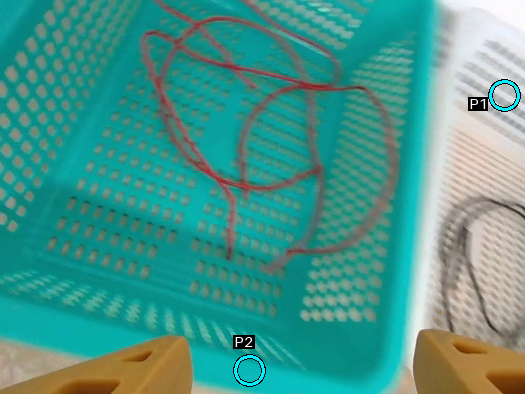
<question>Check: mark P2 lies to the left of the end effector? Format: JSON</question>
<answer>{"answer": true}</answer>
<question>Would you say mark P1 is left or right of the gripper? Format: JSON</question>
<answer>{"answer": "right"}</answer>
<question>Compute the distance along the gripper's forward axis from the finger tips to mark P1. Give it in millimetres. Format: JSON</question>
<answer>{"answer_mm": 365}</answer>
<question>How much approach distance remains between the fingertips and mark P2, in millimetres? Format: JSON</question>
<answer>{"answer_mm": 66}</answer>
